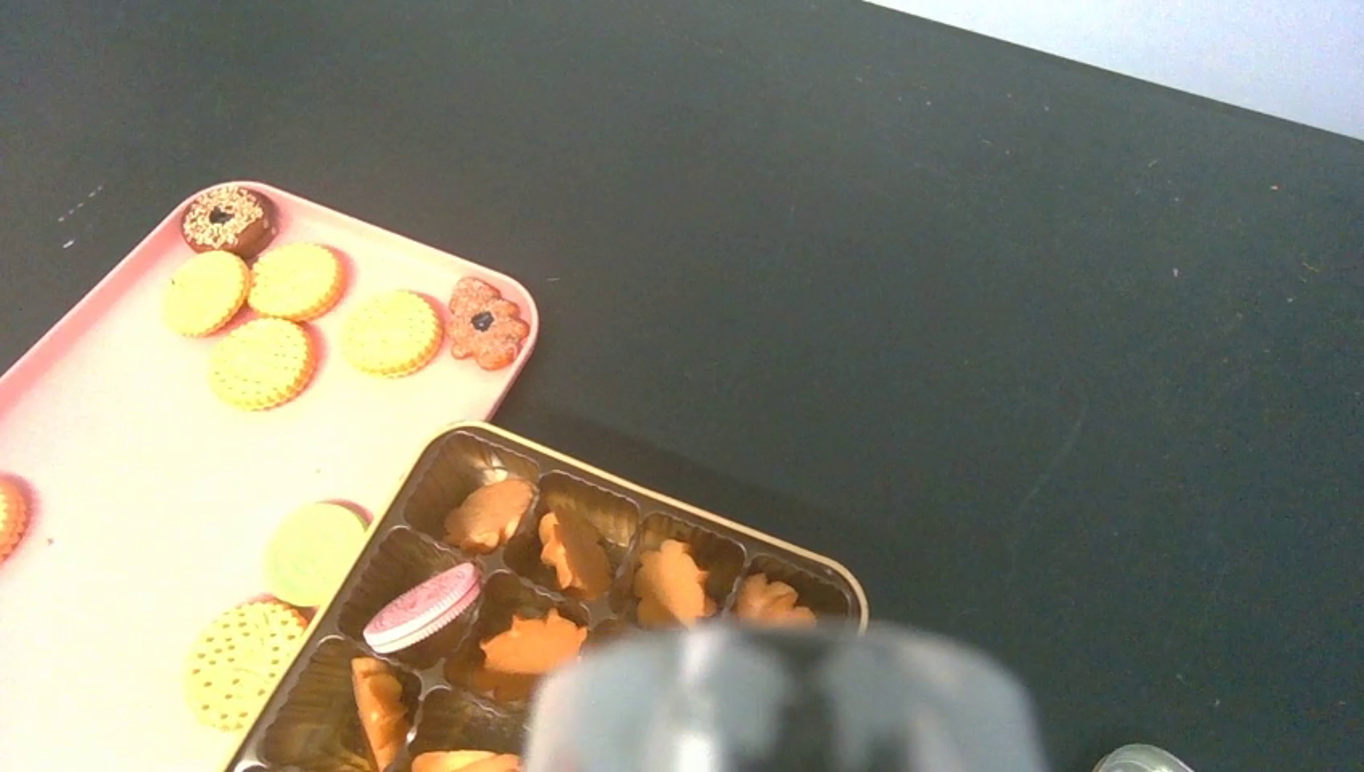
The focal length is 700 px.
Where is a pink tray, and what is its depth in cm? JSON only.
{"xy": [168, 475], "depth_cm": 31.6}
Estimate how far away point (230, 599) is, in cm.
29.1
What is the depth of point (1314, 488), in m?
0.339
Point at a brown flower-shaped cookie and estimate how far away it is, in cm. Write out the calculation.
Position in the image: (489, 330)
Opposite edges: (468, 358), (499, 295)
Size in the image = sqrt((499 - 468)^2 + (358 - 295)^2) = 70 px
Physical size ≈ 3.7 cm
Depth = focal length * physical size / size in the image = 700 * 3.7 / 70 = 37.0 cm
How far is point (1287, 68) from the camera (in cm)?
44.6
